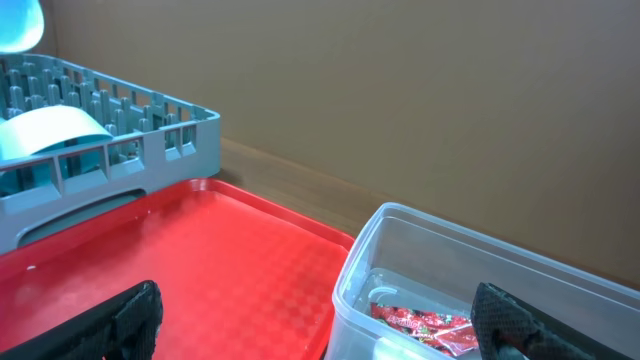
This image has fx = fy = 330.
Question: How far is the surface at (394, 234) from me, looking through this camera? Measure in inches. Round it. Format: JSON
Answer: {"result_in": 14}

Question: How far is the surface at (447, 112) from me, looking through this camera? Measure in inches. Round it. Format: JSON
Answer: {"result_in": 21}

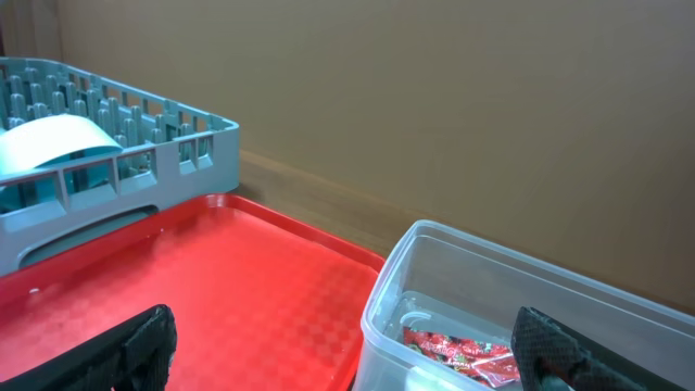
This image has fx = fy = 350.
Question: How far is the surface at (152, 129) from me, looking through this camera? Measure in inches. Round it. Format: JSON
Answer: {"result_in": 23}

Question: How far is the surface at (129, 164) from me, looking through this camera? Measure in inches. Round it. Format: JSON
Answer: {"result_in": 16}

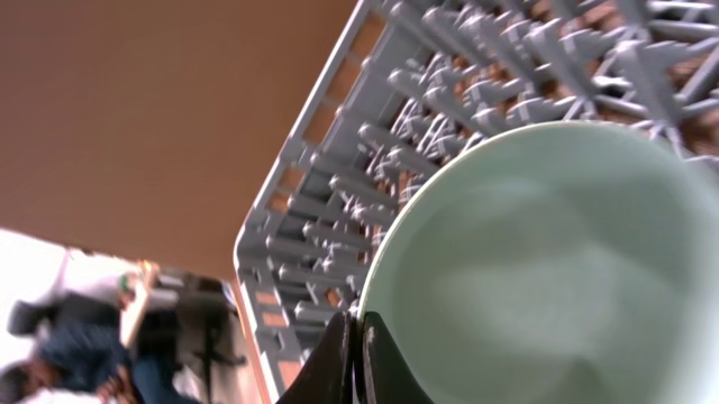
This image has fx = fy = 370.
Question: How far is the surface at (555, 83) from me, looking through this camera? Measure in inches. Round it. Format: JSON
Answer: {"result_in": 11}

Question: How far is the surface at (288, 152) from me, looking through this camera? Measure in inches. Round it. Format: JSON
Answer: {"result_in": 16}

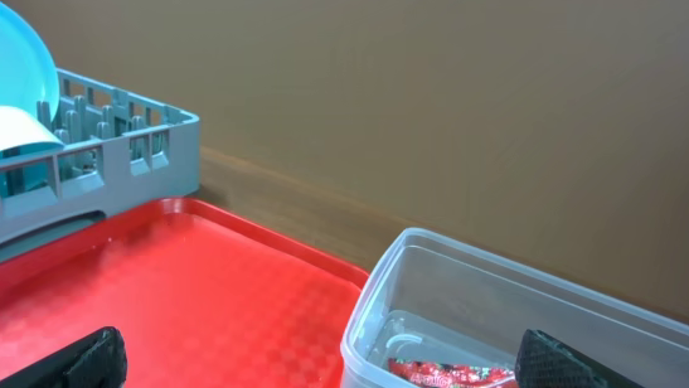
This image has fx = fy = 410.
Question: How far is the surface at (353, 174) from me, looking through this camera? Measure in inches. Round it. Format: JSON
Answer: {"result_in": 25}

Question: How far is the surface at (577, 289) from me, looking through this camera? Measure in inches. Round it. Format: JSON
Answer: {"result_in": 13}

